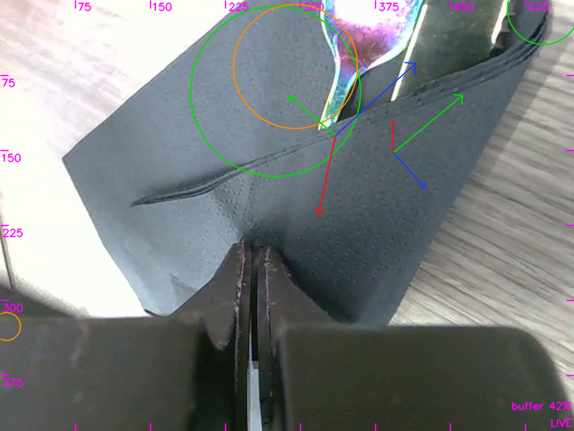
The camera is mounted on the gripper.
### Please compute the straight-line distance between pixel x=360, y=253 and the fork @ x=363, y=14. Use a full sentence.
As the crow flies, pixel x=360, y=253 to the fork @ x=363, y=14 is 6.3 centimeters.

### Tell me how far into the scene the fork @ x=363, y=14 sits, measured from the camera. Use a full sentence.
The z-distance from the camera to the fork @ x=363, y=14 is 10.0 centimeters.

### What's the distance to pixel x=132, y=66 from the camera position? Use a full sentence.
The z-distance from the camera to pixel x=132, y=66 is 15.3 centimeters.

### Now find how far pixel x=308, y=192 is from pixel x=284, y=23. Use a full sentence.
The Euclidean distance from pixel x=284, y=23 to pixel x=308, y=192 measures 4.6 centimeters.

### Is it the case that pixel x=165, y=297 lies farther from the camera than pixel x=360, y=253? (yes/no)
yes

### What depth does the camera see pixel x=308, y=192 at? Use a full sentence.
The camera is separated from pixel x=308, y=192 by 12.8 centimeters.

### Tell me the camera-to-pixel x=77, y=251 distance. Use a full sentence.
The z-distance from the camera to pixel x=77, y=251 is 24.0 centimeters.

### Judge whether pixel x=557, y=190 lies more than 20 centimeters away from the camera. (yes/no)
no

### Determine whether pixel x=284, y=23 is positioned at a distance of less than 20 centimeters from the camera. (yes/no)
yes

